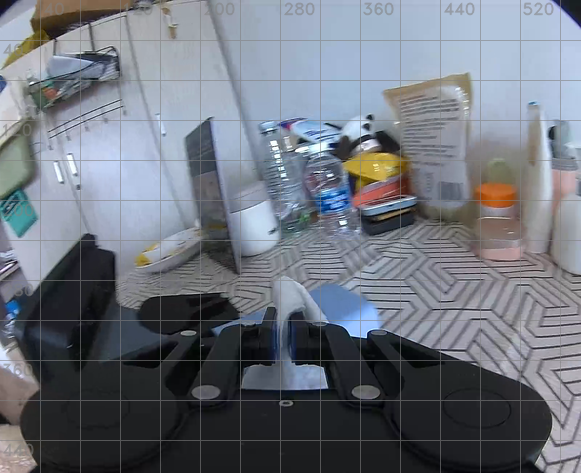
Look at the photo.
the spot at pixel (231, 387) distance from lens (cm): 5.9
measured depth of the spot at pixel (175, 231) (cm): 99.8
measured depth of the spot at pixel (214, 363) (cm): 6.9
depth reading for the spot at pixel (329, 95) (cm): 62.7
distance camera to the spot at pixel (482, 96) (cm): 31.4
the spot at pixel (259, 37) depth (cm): 72.3
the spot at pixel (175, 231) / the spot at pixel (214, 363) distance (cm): 102.2
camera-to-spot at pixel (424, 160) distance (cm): 36.6
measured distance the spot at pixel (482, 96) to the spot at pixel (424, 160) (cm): 18.0
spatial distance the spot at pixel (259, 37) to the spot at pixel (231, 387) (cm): 102.7
